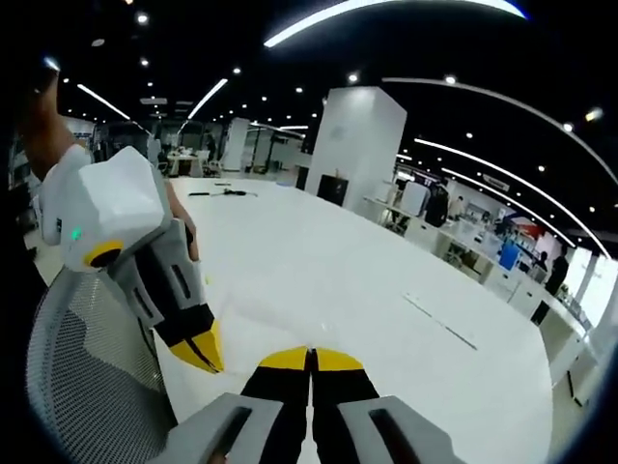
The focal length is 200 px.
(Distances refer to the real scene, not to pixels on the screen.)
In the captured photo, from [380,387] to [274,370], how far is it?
277 mm

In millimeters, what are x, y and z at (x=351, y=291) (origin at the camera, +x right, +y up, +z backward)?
(108, -113, -500)

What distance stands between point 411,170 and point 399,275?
586.2cm

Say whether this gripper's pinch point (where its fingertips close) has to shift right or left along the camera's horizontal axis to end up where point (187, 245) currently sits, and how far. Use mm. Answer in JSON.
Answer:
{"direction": "left", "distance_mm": 101}

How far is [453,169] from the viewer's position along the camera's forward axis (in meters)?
4.56

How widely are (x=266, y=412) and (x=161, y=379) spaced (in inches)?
10.80

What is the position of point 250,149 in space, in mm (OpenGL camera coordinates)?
(-1855, 3093, -5765)

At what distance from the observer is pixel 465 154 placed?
354.3cm

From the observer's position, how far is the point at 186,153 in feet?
13.29

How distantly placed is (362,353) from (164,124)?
7966mm

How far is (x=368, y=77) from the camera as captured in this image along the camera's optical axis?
2.21m

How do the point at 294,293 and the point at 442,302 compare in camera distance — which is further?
the point at 442,302

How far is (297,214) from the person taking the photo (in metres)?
1.02

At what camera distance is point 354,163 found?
267.9cm

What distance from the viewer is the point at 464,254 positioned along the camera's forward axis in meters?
3.64

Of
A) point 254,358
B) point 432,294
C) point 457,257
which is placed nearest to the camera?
point 254,358

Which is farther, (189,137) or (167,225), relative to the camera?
(189,137)

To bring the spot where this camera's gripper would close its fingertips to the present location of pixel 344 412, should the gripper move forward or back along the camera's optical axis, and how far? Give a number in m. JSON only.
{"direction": "back", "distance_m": 0.077}

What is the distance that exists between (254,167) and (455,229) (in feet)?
18.45

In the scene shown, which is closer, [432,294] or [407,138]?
[432,294]

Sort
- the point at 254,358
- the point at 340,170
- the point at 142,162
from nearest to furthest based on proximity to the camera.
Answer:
the point at 142,162 < the point at 254,358 < the point at 340,170

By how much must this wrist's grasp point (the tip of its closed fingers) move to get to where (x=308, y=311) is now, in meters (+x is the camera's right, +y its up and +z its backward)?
(-0.012, -0.074, -0.267)

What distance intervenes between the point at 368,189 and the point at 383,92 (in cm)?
162.4

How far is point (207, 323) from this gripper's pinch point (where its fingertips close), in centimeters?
9.3

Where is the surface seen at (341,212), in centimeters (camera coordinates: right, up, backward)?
(21.0, 22.6, -131.0)

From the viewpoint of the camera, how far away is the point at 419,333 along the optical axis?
15.37 inches

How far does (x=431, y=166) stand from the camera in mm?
4937
